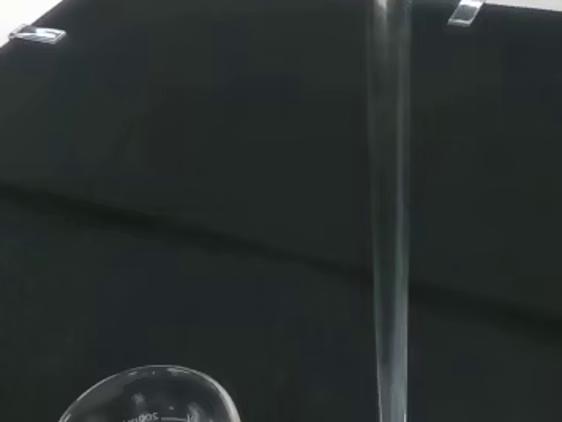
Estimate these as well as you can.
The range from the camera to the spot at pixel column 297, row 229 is 57.4 cm.
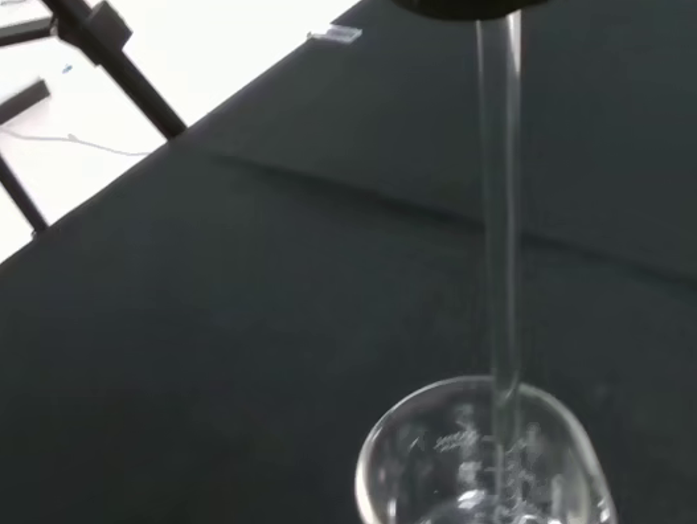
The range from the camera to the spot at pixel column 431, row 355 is 39.2 cm.
